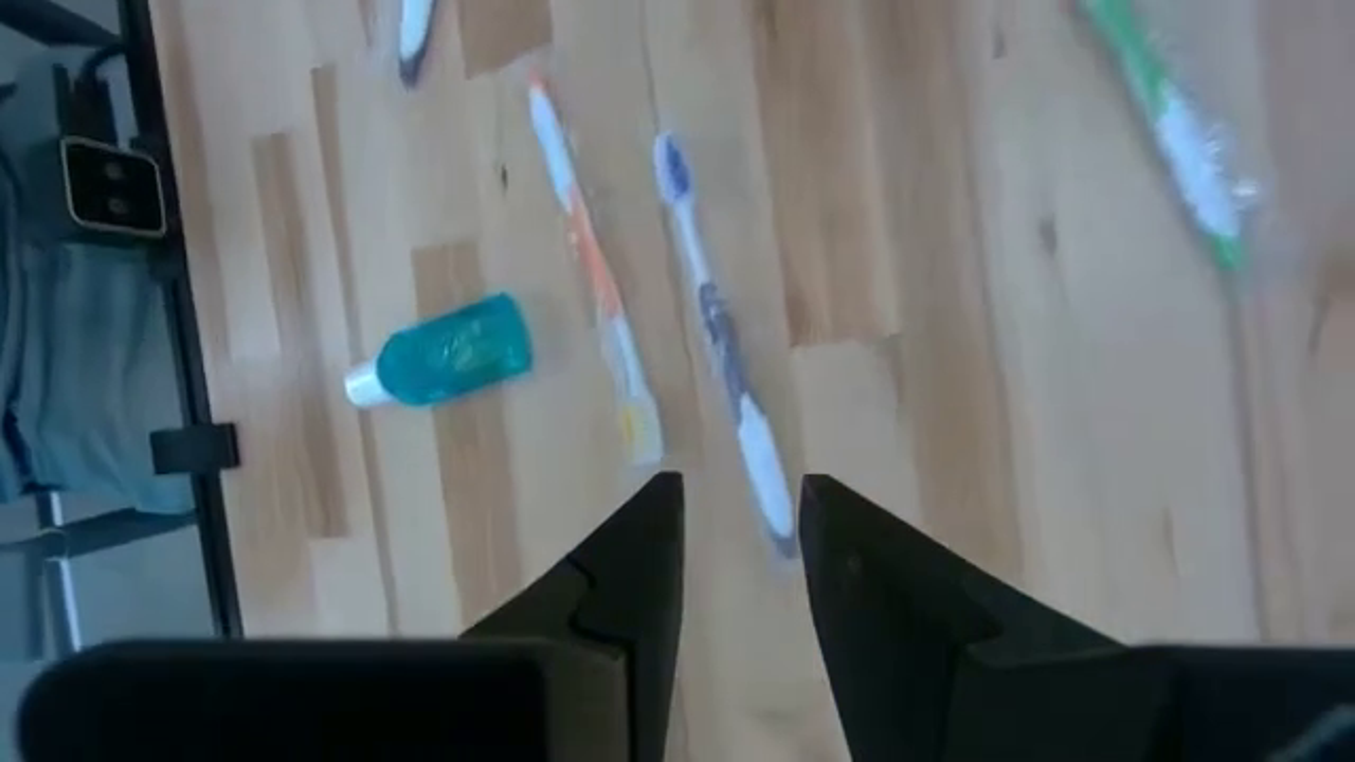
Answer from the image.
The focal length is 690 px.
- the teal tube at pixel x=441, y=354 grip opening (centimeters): 4
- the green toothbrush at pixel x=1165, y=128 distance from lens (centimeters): 25
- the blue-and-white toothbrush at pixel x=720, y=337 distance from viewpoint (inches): 12
